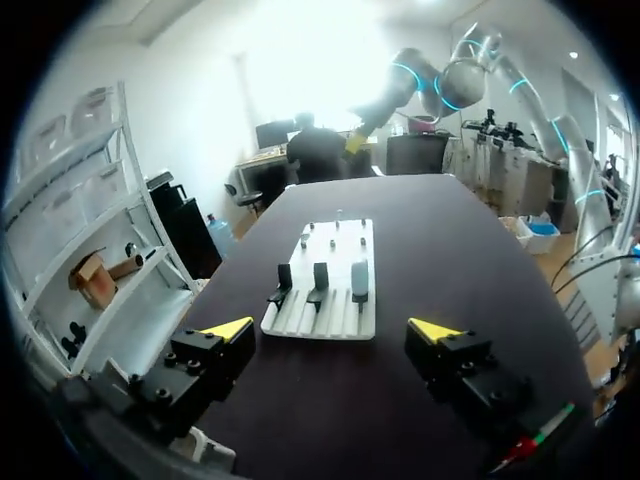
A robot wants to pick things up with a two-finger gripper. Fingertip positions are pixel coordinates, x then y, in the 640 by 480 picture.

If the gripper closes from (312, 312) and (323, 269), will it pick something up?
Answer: Yes

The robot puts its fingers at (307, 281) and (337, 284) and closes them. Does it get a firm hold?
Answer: Yes

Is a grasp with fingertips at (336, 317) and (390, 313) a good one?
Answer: No

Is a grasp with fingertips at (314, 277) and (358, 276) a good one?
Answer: No

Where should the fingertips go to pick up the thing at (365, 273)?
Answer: [[344, 288], [377, 286]]

